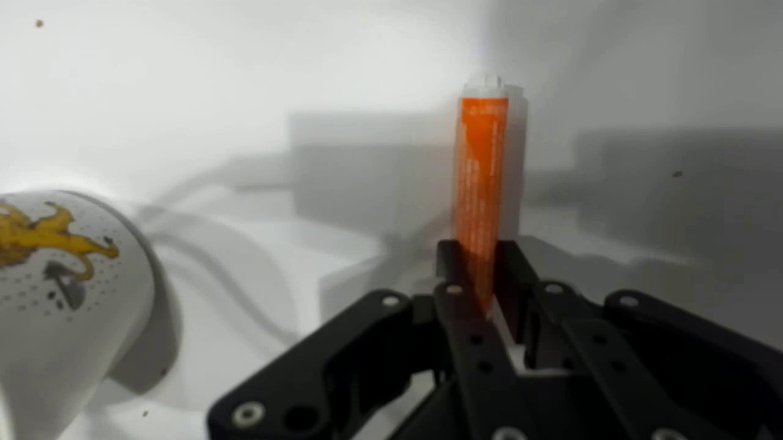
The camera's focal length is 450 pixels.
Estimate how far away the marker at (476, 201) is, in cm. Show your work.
Physical span ≈ 1.7 cm
Endpoints: (455, 200), (500, 203)
Span in pixels = √((500 − 455)² + (203 − 200)²) = 45 px
Distance = focal length × physical span / span in pixels = 450 × 1.7 / 45 = 17.0 cm
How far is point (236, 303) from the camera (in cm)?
19.5
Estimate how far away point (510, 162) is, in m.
0.178
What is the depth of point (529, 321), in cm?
13.0
